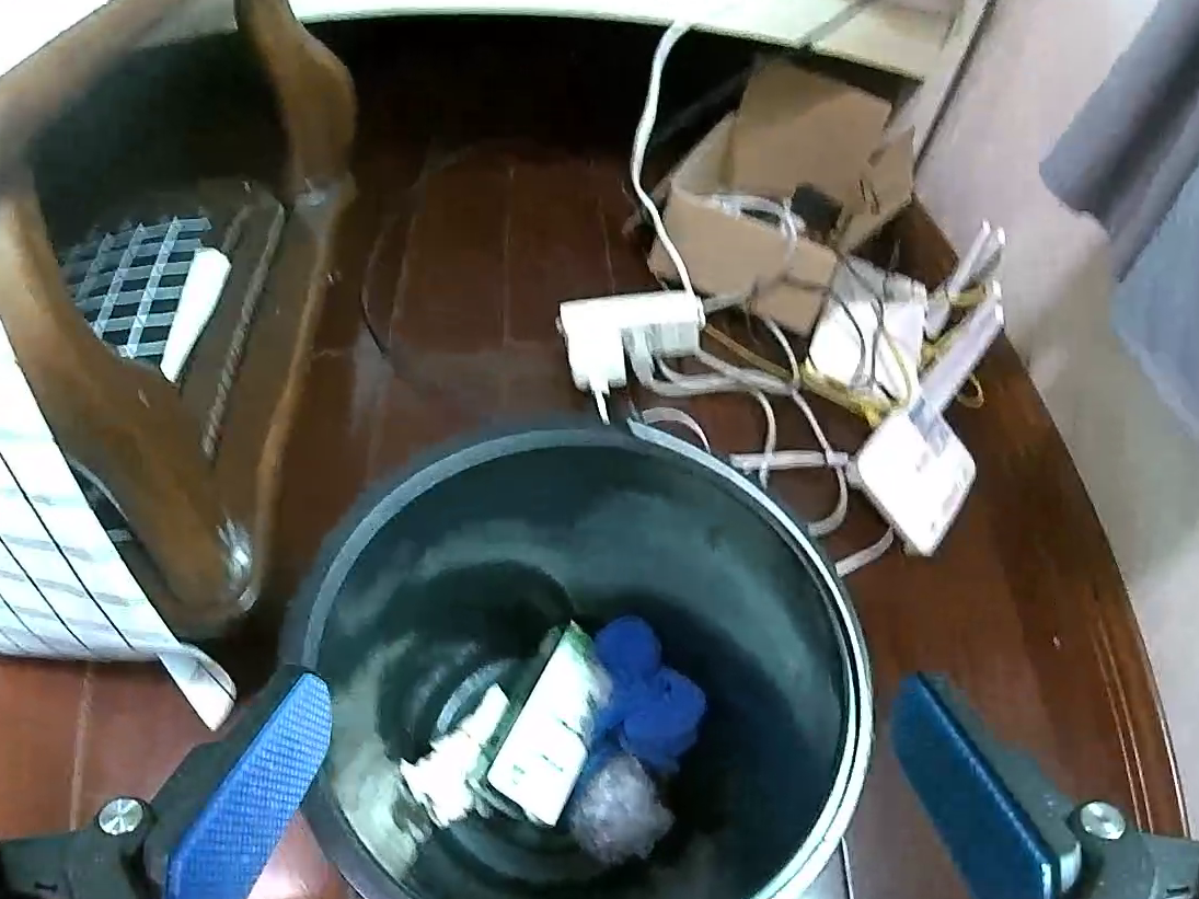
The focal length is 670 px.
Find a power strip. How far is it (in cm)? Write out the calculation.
Location: (629, 332)
Endpoints: (628, 294), (639, 379)
Size in the image = sqrt((639 - 628)**2 + (379 - 294)**2) = 86 px
Physical size ~ 8.4 cm
Depth = focal length * physical size / size in the image = 670 * 8.4 / 86 = 65.4 cm
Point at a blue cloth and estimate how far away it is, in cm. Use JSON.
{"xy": [652, 699], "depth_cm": 40.7}
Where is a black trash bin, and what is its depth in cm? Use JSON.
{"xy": [601, 514], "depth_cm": 35.9}
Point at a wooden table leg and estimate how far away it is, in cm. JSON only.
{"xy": [164, 425], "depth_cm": 31.1}
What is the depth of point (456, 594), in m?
0.38
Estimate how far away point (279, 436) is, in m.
0.47
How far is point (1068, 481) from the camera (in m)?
0.59
